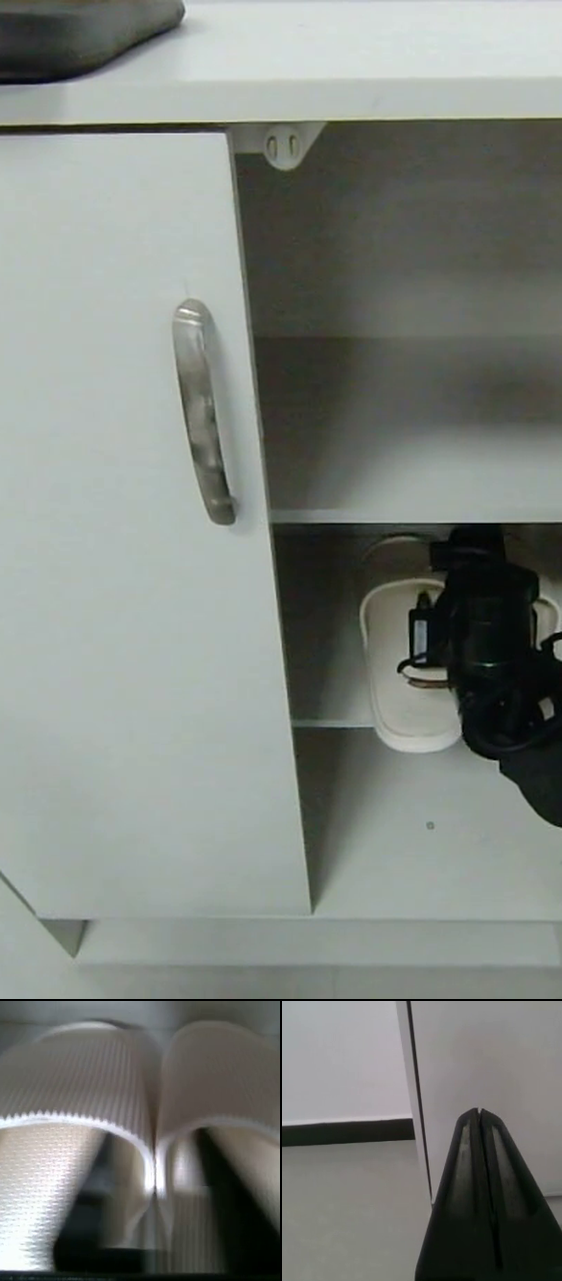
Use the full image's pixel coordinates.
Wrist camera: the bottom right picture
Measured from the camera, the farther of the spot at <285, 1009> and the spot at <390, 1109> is the spot at <390, 1109>.
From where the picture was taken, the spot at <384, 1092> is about 59.6 centimeters away.
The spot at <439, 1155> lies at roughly 36.6 centimeters from the camera.
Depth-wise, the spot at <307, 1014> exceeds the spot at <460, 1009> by 25.6 centimeters.
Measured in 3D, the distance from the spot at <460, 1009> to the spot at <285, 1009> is 35.7 centimeters.
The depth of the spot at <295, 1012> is 48.7 centimeters.
